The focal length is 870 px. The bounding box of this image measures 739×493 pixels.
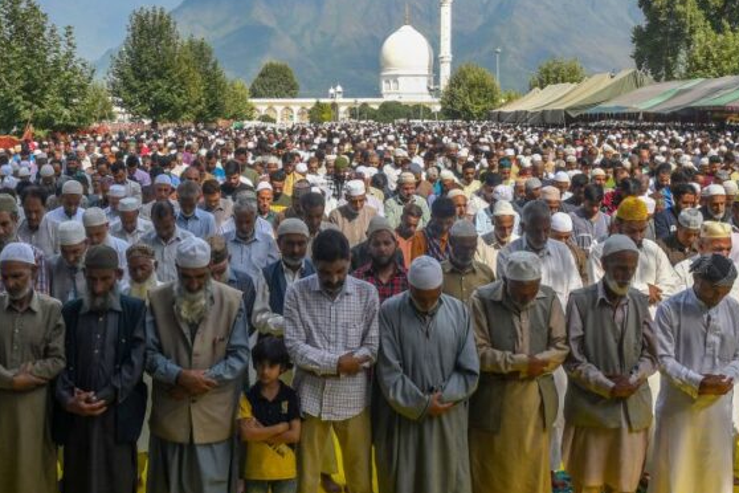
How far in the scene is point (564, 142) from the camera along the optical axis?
29.0m

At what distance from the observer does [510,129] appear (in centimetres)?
4118

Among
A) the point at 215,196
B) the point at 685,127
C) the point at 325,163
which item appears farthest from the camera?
the point at 685,127

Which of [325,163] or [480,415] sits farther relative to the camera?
[325,163]

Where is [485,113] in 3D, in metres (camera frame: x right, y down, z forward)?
(9.47, -11.07, 73.11)

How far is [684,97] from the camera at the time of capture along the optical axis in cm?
3380

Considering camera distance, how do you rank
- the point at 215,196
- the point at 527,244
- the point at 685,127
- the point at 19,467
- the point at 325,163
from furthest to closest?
1. the point at 685,127
2. the point at 325,163
3. the point at 215,196
4. the point at 527,244
5. the point at 19,467

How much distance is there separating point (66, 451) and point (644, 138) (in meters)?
25.8

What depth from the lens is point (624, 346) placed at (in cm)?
449

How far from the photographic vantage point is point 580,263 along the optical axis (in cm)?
667

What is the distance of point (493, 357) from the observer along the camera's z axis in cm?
433

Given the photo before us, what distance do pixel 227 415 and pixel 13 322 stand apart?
3.63 ft

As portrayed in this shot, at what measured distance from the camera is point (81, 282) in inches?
215

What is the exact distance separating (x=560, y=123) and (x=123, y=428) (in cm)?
4846

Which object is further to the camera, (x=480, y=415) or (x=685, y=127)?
(x=685, y=127)

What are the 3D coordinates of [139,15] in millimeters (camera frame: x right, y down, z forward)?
(-11517, -11601, 42158)

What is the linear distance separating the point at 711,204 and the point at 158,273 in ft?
15.0

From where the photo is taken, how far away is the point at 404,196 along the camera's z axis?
874 cm

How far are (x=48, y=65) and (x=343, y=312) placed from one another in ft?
99.2

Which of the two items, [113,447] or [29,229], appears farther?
[29,229]

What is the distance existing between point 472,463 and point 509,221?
2.51 meters

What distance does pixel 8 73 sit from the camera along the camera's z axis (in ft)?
100

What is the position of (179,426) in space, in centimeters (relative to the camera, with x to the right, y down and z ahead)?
(-90, 85, 412)
